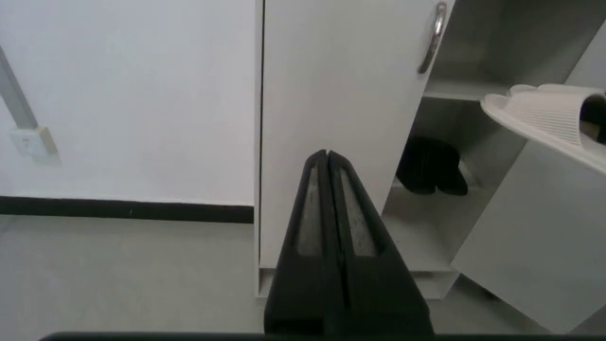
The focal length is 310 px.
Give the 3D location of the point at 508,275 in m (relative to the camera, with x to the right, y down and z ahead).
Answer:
(0.436, 0.212, 0.645)

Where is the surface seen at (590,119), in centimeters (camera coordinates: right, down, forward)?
(26.8, -5.1, 28.5)

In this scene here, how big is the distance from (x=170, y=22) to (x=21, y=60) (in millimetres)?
331

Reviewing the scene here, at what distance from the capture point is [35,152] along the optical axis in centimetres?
74.5

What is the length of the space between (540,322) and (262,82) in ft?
2.422

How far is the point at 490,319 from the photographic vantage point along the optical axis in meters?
0.806

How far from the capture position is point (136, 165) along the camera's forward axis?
802mm

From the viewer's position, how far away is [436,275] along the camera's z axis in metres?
0.817

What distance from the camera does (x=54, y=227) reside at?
861 mm

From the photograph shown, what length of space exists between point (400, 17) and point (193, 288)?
28.86 inches

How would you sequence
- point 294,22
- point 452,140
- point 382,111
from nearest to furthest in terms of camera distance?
point 294,22 → point 382,111 → point 452,140

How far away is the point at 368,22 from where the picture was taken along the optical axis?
379mm

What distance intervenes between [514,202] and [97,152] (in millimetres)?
941

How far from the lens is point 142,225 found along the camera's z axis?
0.888 metres

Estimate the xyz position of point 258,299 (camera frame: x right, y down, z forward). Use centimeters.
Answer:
(-10.8, 31.3, 77.2)

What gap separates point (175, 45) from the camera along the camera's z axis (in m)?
0.637

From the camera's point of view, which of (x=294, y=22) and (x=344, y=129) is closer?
(x=294, y=22)

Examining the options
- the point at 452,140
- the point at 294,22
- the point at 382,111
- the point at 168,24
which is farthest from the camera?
the point at 452,140

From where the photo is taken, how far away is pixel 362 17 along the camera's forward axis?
37.5 centimetres

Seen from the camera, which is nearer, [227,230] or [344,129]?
[344,129]

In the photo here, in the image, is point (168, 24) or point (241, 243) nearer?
point (168, 24)

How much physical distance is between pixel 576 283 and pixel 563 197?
0.588 ft

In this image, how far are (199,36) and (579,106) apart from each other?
2.027 feet
